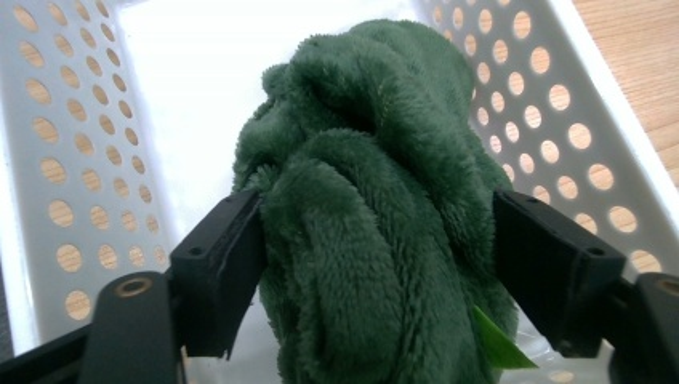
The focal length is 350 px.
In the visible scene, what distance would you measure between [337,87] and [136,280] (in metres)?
0.06

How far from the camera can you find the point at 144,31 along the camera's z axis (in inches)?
7.10

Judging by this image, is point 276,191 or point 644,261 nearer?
point 276,191

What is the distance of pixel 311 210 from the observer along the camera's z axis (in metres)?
0.07

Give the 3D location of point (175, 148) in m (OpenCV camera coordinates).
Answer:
(-0.079, -0.021, 0.169)

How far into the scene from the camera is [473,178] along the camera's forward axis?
84 millimetres

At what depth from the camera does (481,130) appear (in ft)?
0.53

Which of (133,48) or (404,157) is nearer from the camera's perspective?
(404,157)

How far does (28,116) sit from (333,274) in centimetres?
10.7

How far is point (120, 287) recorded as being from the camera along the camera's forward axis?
63mm

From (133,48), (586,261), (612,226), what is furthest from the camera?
(133,48)

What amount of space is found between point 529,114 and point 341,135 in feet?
0.27

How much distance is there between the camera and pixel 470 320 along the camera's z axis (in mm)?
82

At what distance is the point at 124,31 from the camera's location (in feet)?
0.59

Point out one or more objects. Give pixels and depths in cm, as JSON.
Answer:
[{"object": "dark green fleecy cloth", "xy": [377, 199], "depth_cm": 7.4}]

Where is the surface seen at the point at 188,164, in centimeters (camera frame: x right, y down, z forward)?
(-7.3, -1.3, 16.7)

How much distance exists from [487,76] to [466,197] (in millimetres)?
83

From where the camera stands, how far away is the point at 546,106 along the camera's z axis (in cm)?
11.8
